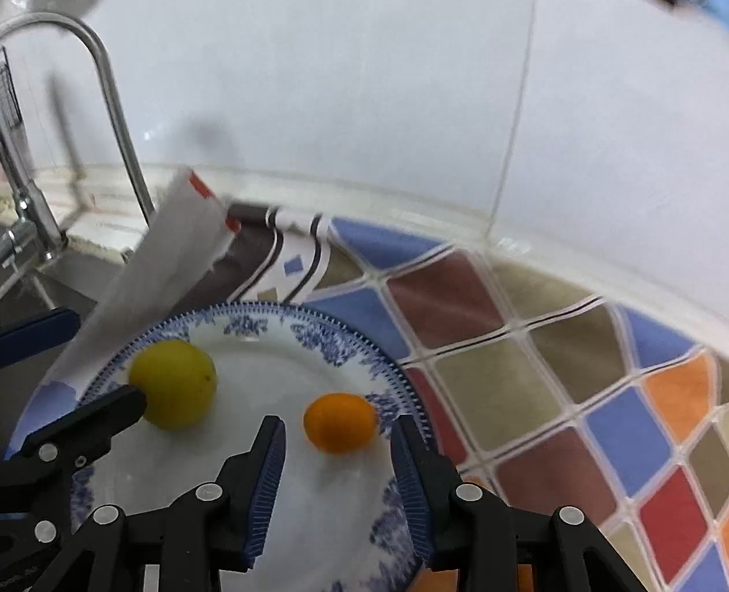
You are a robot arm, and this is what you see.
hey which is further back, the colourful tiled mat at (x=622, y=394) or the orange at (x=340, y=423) colourful tiled mat
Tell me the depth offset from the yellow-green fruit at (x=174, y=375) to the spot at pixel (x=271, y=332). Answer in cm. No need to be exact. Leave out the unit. 7
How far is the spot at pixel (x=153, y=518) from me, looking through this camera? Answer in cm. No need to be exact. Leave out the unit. 6
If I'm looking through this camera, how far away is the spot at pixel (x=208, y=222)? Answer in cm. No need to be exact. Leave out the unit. 26
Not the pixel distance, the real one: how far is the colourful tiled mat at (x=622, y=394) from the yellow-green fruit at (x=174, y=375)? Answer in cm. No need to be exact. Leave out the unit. 29
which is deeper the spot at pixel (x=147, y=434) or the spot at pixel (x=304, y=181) spot at pixel (x=304, y=181)
